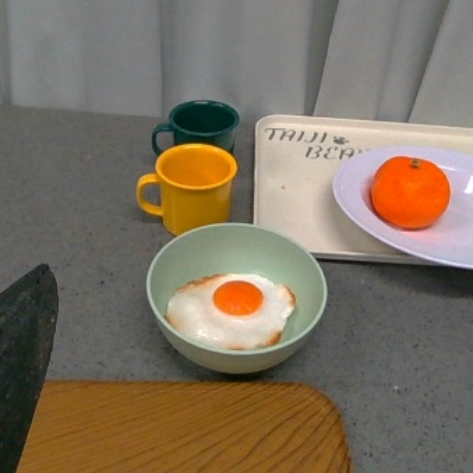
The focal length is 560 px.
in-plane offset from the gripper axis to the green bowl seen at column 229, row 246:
1.3cm left / 21.3cm down
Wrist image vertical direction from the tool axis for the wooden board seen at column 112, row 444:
Down
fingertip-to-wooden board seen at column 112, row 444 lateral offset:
8.6cm left
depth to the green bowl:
46.9cm
